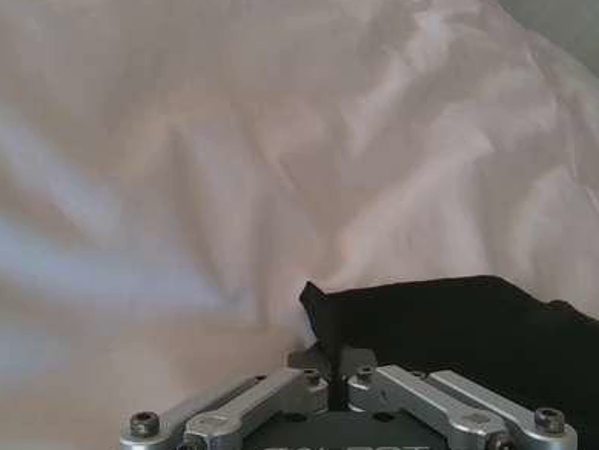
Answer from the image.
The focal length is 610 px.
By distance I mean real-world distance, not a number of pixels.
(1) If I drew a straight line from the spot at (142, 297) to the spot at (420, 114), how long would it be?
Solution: About 30.7 centimeters
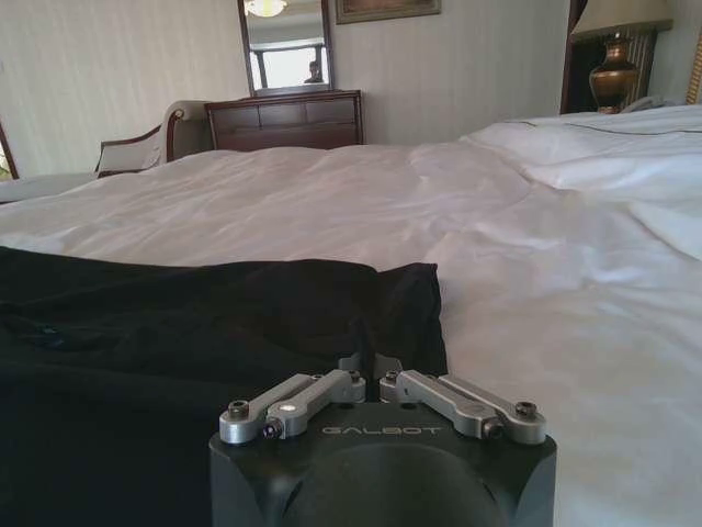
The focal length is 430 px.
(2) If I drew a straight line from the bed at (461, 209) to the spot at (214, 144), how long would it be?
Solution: About 301.4 centimeters
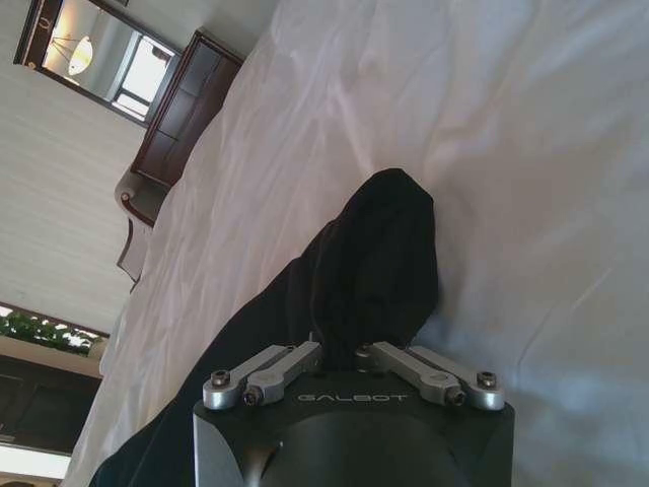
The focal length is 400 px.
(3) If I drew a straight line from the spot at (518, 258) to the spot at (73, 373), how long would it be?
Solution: About 551.2 centimeters
